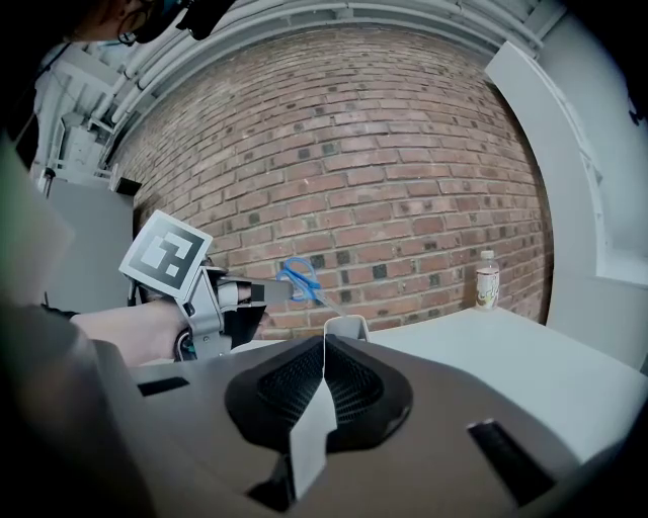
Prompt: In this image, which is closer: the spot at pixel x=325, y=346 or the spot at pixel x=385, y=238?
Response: The spot at pixel x=325, y=346.

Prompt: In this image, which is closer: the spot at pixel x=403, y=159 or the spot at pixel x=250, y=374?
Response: The spot at pixel x=250, y=374.

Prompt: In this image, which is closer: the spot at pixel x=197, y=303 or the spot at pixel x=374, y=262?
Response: The spot at pixel x=197, y=303.

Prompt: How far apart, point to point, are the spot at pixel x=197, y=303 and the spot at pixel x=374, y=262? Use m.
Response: About 0.417 m.

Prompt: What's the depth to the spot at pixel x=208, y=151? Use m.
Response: About 0.463 m.

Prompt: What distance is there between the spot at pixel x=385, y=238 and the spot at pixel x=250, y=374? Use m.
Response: About 0.442 m.

